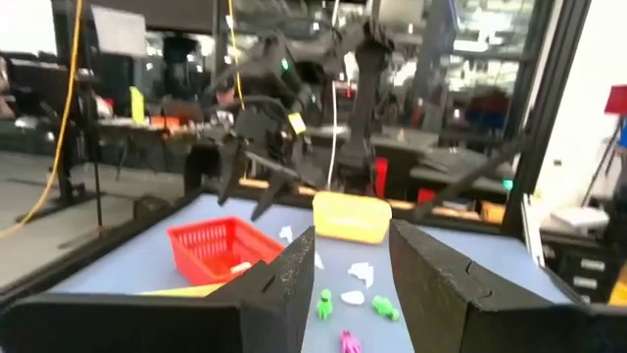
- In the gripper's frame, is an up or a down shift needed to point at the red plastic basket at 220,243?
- down
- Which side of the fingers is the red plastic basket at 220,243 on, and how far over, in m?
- 0.165 m left
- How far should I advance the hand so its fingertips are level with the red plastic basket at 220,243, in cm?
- 34.9 cm
